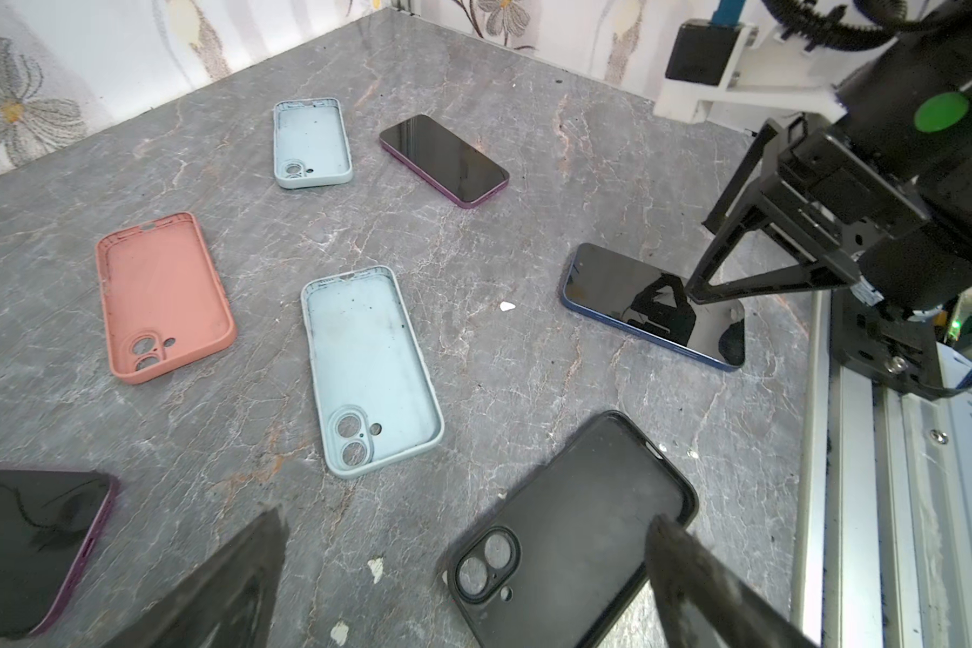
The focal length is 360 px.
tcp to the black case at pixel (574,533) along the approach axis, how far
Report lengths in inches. 3.0 inches.
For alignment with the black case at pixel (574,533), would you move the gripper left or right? Right.
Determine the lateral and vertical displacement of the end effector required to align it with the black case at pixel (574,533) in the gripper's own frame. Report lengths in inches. 2.6 inches right, then 4.5 inches down.
